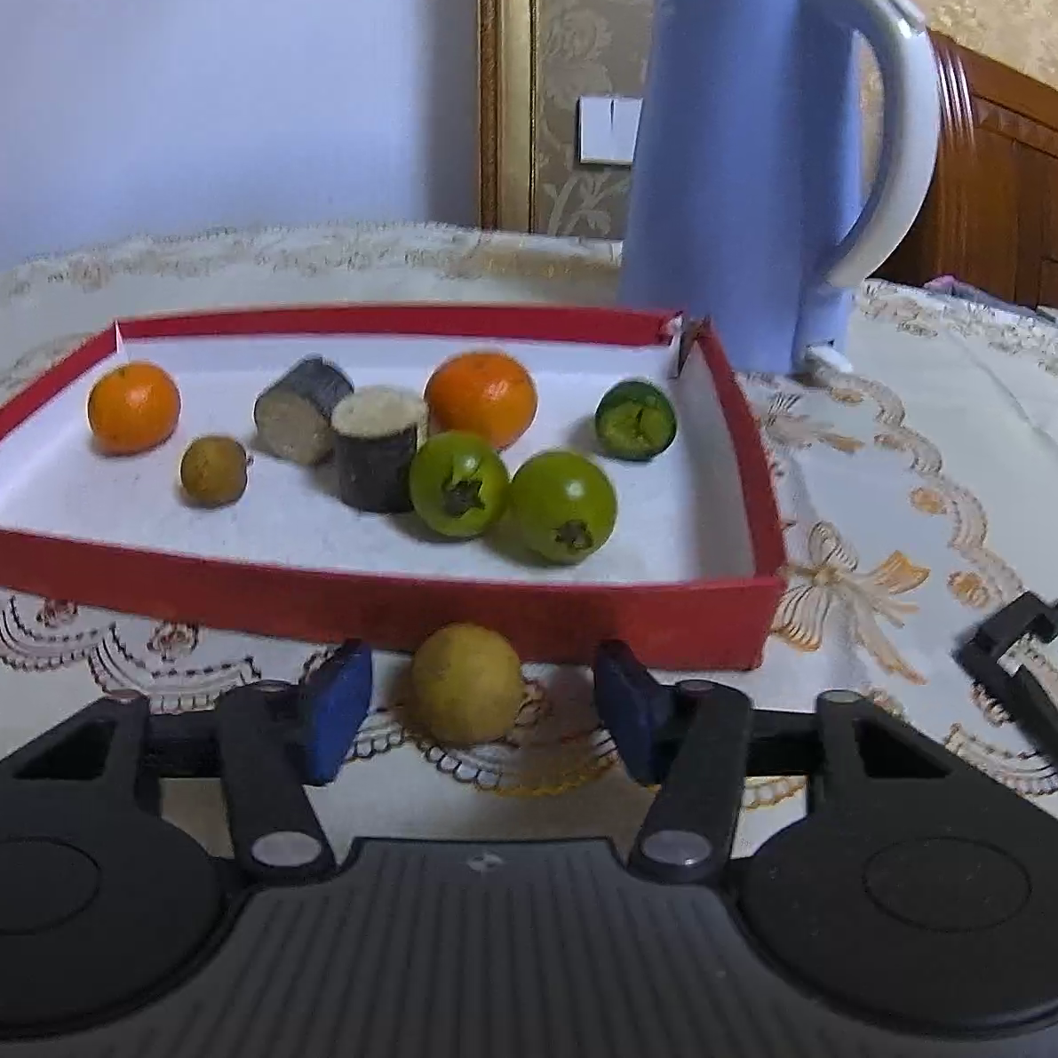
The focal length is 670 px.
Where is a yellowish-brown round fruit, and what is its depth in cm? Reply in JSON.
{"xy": [468, 690], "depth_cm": 14.5}
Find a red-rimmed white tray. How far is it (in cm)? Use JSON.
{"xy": [24, 506], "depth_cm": 24.2}
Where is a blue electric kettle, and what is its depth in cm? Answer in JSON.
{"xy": [749, 226], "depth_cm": 30.6}
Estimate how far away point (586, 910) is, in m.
0.05
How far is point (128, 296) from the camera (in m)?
0.49
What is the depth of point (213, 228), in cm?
92.8
